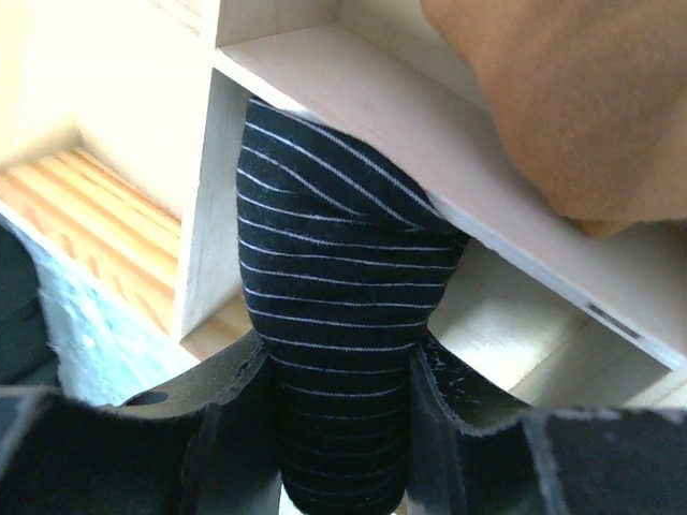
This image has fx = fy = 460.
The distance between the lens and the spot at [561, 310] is 5 in.
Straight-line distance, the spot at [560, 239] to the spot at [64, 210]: 7 in.
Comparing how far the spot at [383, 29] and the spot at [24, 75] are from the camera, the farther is the spot at [24, 75].
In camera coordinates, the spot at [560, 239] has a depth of 3 in.
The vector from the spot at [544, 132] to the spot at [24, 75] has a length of 8 in.
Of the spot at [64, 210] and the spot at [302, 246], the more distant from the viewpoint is the spot at [64, 210].
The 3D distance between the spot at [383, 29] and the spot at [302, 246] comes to 3 in.
